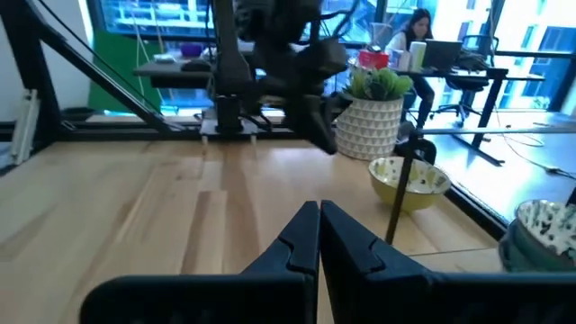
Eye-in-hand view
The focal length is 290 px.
Please state where the green plant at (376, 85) is relative to the camera as three numbers (x, y, z) in cm, using axes x right, y down, z forward.
[16.5, -15.4, 57.2]
